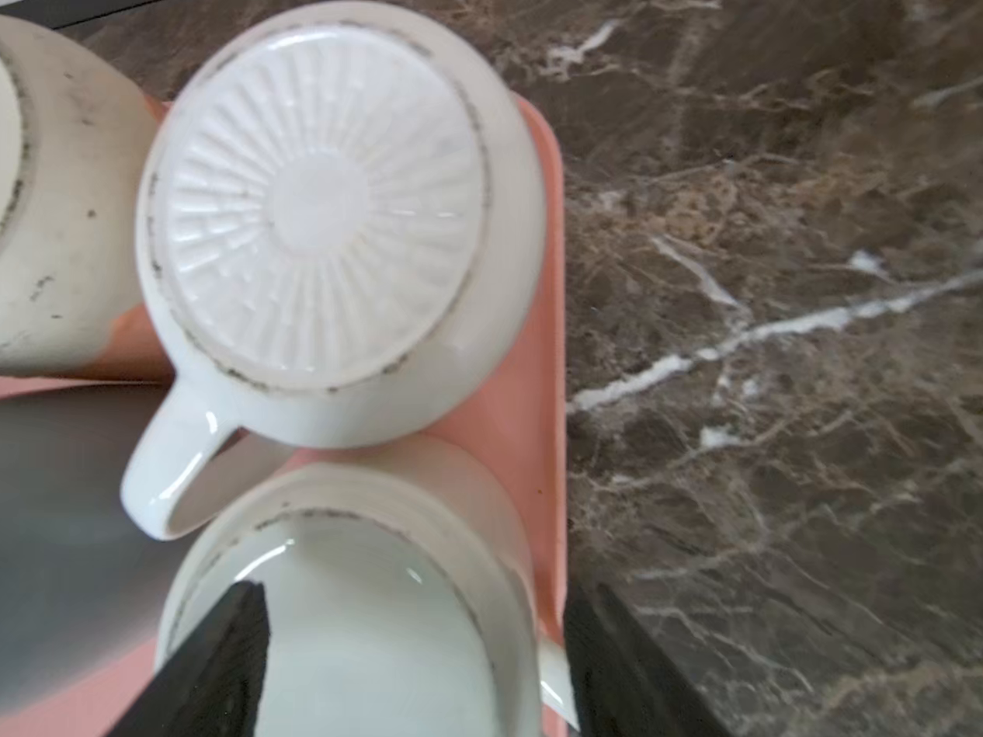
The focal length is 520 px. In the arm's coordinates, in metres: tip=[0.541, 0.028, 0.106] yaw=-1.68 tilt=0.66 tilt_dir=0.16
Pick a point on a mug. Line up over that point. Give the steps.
Mug: pixel (373, 661)
Where the gripper would land: (415, 597)
Offset right in the image ≈ -0.008 m
Offset up in the image ≈ -0.011 m
Image right, in the arm's axes = (cos(yaw), sin(yaw)) = (cos(-1.68), sin(-1.68)) = (-0.109, -0.994)
Image up, in the arm's axes = (-sin(yaw), cos(yaw)) = (0.994, -0.109)
Move = offset right · image right + offset up · image up = -0.008 · (-0.109, -0.994) + (-0.011) · (0.994, -0.109) = (-0.010, 0.009) m
New position = tip + move = (0.541, 0.028) + (-0.010, 0.009) = (0.531, 0.037) m
Length of the move = √((-0.010)² + 0.009²) = 0.013 m
Lined up before moving (within 0.02 m)? 0.013 < 0.02, so yes
